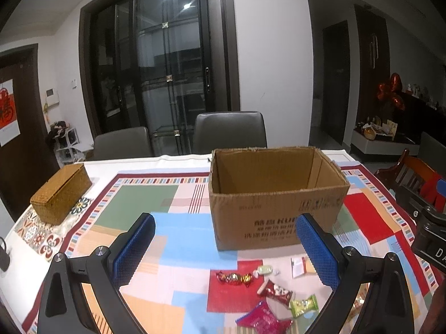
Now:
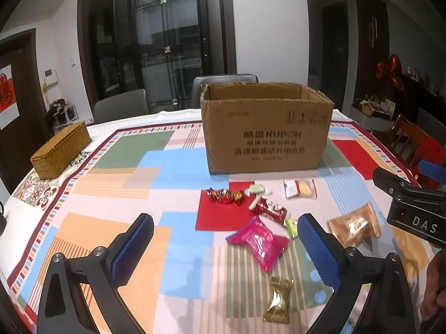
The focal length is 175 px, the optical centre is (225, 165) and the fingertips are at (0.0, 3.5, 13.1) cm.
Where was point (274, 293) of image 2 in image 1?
out of view
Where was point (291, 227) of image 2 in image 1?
[295, 307]
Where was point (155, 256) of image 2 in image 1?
[171, 333]
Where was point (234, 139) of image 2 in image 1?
[244, 227]
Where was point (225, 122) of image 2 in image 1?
[236, 214]
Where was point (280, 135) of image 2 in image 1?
[291, 220]
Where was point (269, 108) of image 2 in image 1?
[283, 200]
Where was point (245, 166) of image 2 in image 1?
[253, 244]
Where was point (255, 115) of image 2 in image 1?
[267, 207]
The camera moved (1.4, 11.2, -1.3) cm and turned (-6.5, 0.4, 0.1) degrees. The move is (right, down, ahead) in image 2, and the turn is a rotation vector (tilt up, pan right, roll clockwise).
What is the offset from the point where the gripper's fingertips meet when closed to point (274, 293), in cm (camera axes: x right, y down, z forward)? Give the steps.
Match in image 1: out of view, so can't triangulate
Depth ≈ 15.2 cm
Right of the camera ≈ 5.5 cm
Down from the camera ≈ 14.5 cm
From the fingertips = (right, down, depth) - fingertips = (5.5, 14.5, 15.2) - (0.0, 3.5, 13.1) = (5.5, 11.0, 2.1) cm
Would closing now pinch that exact spot? no
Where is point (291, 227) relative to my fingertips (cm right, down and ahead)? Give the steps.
Match in image 1: (295, 307)
Lens distortion: too large to triangulate
Depth ≈ 22.6 cm
Right of the camera ≈ 9.4 cm
Down from the camera ≈ 8.8 cm
From the fingertips = (right, down, depth) - fingertips = (9.4, 8.8, 22.6) - (0.0, 3.5, 13.1) = (9.4, 5.3, 9.5) cm
Would closing now pinch that exact spot? no
